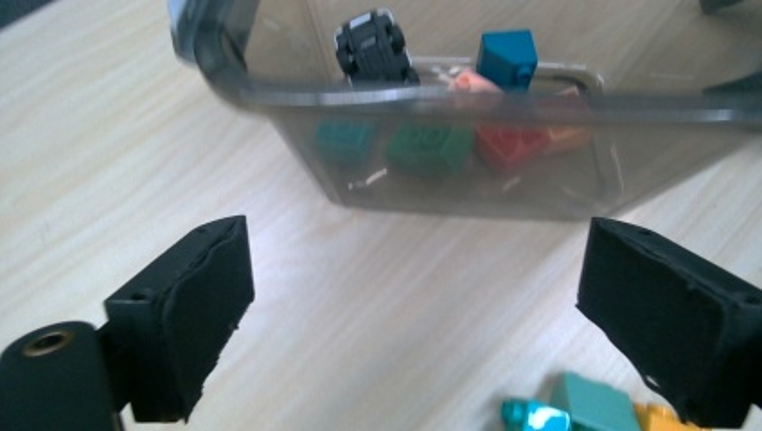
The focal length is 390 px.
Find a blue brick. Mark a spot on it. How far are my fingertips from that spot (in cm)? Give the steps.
Where the fingertips would meet: at (416, 237), depth ≈ 11.2 cm
Blue brick: at (509, 56), depth ≈ 24.7 cm
Forward = object depth - fingertip depth = 24.7 - 11.2 = 13.5 cm
Right of the fingertips ≈ 7.2 cm
Down from the fingertips ≈ -10.7 cm
Total distance = √(forward² + right² + down²) = √(13.5² + 7.2² + (-10.7)²) = 18.7 cm
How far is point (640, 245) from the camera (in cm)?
7.8
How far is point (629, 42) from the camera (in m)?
0.294
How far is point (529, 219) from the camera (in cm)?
24.1
